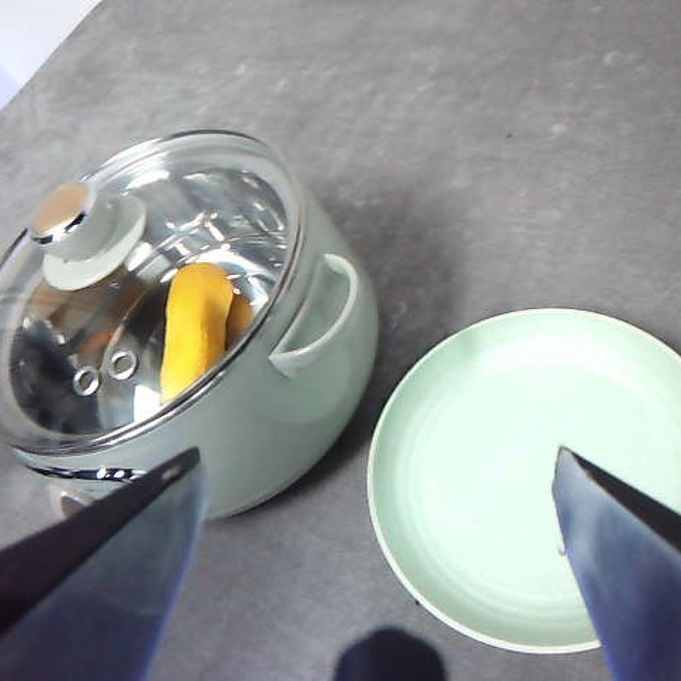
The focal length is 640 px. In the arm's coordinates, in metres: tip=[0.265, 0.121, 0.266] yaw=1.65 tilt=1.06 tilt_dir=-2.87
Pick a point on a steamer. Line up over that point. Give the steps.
Steamer: at (269, 383)
Spot straight below the gripper: below the image
Error right in the image ~ -0.110 m
Error up in the image ~ 0.135 m
Image right, in the arm's axes = (cos(yaw), sin(yaw)) = (cos(1.65), sin(1.65)) = (-0.079, 0.997)
Image up, in the arm's axes = (-sin(yaw), cos(yaw)) = (-0.997, -0.079)
Move = error right * image right + error up * image up = -0.110 * (-0.079, 0.997) + 0.135 * (-0.997, -0.079) = (-0.126, -0.120) m
Goal = tip + move = (0.265, 0.121) + (-0.126, -0.120) = (0.139, 0.001) m
Length of the move = sqrt((-0.126)**2 + (-0.120)**2) = 0.174 m
Lined up already (within 0.02 m)? 0.174 >= 0.02, so no
